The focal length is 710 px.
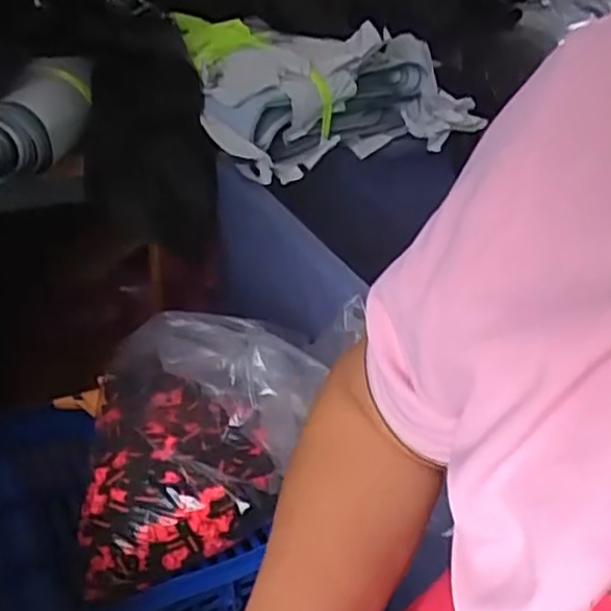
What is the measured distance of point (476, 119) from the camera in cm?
122.1

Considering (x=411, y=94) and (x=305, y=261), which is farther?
(x=411, y=94)

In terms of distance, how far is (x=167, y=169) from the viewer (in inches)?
41.17

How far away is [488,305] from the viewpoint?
0.221 metres

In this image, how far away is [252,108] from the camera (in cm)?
101.3

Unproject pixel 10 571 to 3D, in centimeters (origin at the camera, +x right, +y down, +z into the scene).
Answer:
(-27.0, 24.5, 65.9)

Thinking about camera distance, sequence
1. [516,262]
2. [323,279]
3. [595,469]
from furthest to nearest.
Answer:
[323,279] → [516,262] → [595,469]

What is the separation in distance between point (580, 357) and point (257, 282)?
864 mm

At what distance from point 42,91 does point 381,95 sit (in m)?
0.521

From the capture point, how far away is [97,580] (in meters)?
0.632

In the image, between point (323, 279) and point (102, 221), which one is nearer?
point (323, 279)

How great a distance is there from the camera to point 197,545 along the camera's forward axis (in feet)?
2.090

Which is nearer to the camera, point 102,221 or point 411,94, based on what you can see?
point 102,221

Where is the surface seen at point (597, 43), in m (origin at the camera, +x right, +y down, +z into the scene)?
(0.093, -0.083, 0.221)

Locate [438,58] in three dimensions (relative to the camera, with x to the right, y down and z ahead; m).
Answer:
(0.245, -0.451, 1.300)

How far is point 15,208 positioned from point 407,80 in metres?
0.660

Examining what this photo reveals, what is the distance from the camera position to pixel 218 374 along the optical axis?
0.663 meters

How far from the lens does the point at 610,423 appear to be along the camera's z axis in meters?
0.190

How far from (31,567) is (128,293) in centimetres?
58.5

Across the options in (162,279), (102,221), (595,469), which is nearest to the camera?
(595,469)

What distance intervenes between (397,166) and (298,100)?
0.248 metres

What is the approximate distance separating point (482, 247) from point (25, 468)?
67.7 centimetres

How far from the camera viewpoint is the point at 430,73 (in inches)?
49.36
